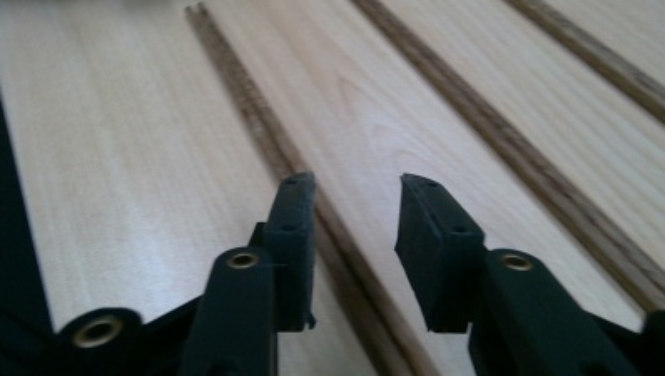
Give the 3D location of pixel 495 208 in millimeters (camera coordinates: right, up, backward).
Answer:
(63, -8, -142)

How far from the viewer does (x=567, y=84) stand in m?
0.174

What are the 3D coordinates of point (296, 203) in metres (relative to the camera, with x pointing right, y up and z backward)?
(-0.008, -0.004, -0.085)

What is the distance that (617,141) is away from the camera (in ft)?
0.520

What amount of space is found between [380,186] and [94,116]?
13.1 centimetres

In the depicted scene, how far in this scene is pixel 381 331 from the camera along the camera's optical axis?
0.120 m

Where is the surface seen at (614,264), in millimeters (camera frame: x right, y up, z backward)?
(100, -27, -129)

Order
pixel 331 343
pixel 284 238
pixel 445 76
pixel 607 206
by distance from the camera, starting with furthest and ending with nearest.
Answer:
1. pixel 445 76
2. pixel 607 206
3. pixel 331 343
4. pixel 284 238

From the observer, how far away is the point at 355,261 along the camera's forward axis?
131 millimetres

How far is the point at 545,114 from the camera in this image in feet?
0.540

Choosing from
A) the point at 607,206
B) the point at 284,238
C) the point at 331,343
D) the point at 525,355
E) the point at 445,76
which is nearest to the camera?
the point at 525,355

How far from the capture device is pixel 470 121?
0.161 metres

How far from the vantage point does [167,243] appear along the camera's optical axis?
133 millimetres

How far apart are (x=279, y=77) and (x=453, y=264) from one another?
13.0 centimetres

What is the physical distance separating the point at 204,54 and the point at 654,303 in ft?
0.686

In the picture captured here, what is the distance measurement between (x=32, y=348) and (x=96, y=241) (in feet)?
0.224

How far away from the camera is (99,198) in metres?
0.142

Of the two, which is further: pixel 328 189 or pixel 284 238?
pixel 328 189

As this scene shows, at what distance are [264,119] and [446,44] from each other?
10.1 centimetres

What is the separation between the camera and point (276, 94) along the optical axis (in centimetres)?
16.8

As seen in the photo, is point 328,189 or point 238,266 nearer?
point 238,266

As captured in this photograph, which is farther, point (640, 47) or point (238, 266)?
point (640, 47)
